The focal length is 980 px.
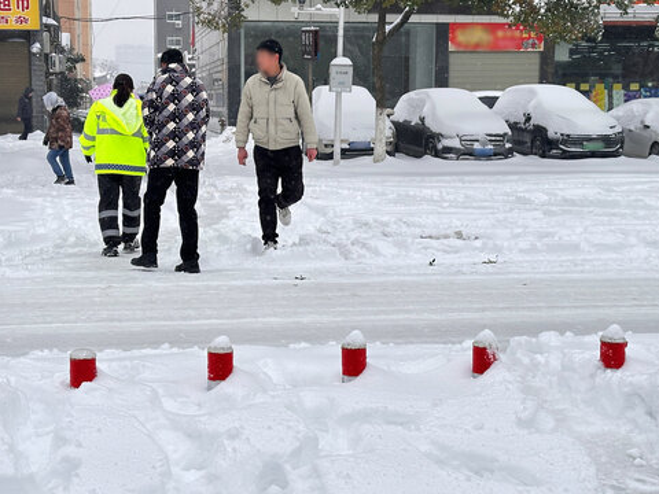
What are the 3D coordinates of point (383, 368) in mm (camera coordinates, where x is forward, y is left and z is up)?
(4867, -268, -601)

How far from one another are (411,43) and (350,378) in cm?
3508

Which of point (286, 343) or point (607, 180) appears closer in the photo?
point (286, 343)

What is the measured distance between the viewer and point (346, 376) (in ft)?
15.0

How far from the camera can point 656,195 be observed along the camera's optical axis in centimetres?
1376

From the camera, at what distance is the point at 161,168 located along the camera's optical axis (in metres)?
7.73

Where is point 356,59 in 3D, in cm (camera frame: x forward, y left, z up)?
(3772, -102, 719)

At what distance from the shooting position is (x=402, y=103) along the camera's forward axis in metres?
23.8

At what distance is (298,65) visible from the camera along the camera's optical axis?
3670 centimetres

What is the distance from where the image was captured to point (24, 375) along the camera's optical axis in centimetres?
463

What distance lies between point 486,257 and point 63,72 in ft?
116

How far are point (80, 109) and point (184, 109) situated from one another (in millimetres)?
45897

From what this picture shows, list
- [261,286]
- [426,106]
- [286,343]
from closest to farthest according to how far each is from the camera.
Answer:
[286,343]
[261,286]
[426,106]

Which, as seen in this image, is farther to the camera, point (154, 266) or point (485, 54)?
point (485, 54)

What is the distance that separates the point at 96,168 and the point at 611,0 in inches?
640

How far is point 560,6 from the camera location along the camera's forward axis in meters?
20.8

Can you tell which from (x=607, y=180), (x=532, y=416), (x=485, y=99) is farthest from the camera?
(x=485, y=99)

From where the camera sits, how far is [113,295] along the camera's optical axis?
22.9ft

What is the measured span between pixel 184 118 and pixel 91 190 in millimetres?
7356

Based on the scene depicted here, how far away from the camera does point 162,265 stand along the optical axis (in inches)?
323

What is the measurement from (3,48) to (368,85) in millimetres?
13363

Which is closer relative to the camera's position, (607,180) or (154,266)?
(154,266)

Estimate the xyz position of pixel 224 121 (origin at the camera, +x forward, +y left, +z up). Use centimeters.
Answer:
(3991, 428, 512)
